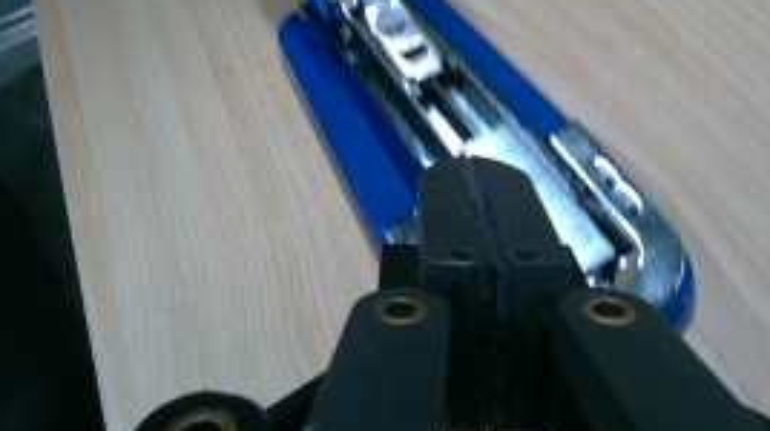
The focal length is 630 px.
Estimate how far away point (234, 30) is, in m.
0.207
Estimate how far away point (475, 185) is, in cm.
10.0
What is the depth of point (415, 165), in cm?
14.8
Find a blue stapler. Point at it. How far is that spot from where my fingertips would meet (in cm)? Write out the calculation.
Where the fingertips would meet: pixel (464, 205), depth: about 11.2 cm
Blue stapler: pixel (418, 96), depth: about 14.5 cm
Ahead = object depth - fingertip depth = 14.5 - 11.2 = 3.3 cm
Right of the fingertips: about -0.8 cm
Down from the fingertips: about -2.3 cm
Straight-line distance = sqrt(ahead^2 + right^2 + down^2) = sqrt(3.3^2 + (-0.8)^2 + (-2.3)^2) = 4.1 cm
